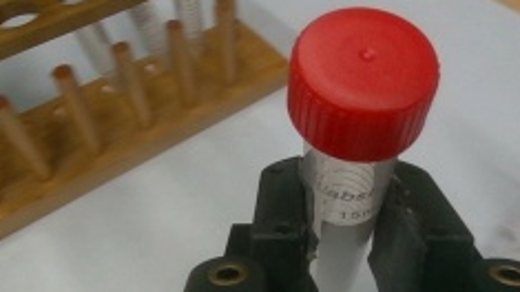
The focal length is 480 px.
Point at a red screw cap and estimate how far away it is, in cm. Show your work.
Location: (364, 58)
Opposite edges: (364, 9), (364, 160)
Size in pixels = 160 − 9 = 151 px
Physical size ≈ 1.7 cm
Depth = focal length × physical size ÷ size in pixels = 480 × 1.7 ÷ 151 = 5.4 cm
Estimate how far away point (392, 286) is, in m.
0.086
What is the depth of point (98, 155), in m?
0.268
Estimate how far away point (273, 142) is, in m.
0.296
